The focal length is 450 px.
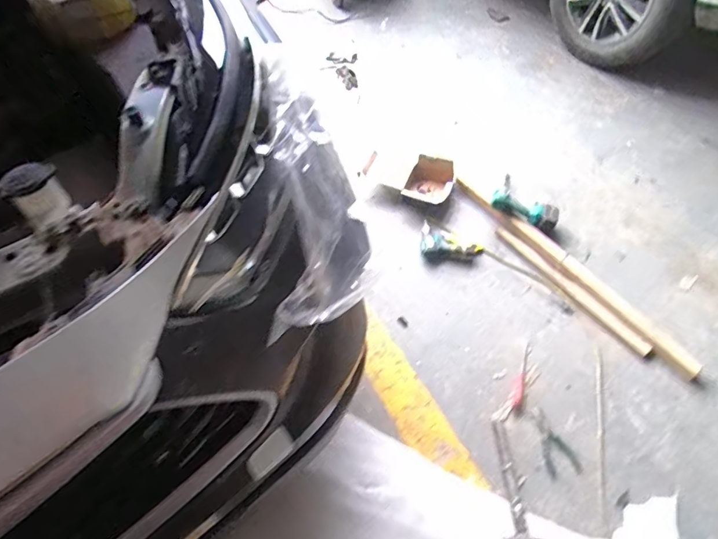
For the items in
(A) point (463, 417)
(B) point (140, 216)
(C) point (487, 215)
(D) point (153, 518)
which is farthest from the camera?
(C) point (487, 215)

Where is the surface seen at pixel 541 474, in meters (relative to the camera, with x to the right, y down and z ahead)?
(0.501, 0.561, 1.250)

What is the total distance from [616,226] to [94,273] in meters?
1.79

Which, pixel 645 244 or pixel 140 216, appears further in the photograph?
pixel 645 244

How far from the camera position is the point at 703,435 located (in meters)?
1.30

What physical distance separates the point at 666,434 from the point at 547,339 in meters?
0.40

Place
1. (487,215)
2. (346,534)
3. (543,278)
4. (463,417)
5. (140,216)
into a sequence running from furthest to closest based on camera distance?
(487,215), (543,278), (463,417), (346,534), (140,216)

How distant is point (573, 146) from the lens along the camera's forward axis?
2037 millimetres

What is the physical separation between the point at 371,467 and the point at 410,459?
0.369 feet

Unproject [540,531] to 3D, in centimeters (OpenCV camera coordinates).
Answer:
(46.3, 66.9, 116.3)

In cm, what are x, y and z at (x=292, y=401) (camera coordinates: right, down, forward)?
(-11.7, 23.4, 80.0)

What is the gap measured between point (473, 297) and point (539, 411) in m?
0.42

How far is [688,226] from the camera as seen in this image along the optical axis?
1.72m

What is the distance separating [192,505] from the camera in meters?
0.70

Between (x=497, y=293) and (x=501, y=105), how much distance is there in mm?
1128

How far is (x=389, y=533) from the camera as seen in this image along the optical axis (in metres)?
1.19

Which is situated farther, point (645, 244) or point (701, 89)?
point (701, 89)

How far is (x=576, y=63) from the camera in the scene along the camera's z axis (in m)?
2.37

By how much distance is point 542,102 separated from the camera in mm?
2231

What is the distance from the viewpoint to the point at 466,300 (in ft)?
5.19

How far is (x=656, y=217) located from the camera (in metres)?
1.76

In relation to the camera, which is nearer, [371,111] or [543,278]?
[543,278]

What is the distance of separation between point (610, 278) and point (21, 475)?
67.36 inches
